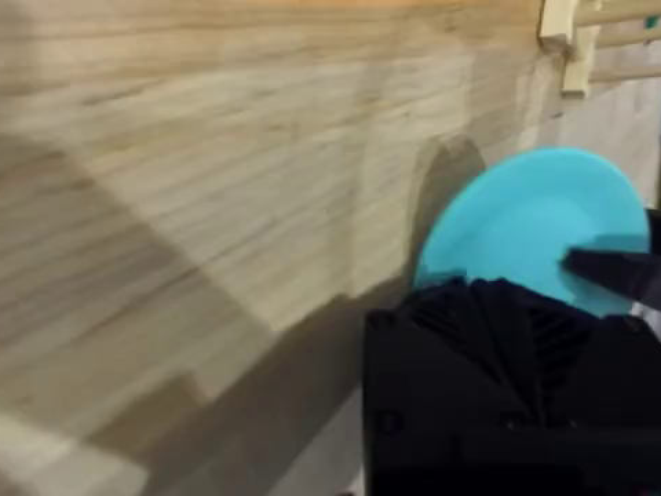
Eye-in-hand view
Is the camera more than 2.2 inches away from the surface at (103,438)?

yes

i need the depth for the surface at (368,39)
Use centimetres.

15.9 centimetres, roughly.

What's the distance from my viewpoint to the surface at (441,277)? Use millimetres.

Maybe 193 millimetres.

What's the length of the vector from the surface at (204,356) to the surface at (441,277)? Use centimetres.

Straight line: 10.3 centimetres.

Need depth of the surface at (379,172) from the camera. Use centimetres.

About 17.4 centimetres.

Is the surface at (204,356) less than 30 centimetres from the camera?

yes

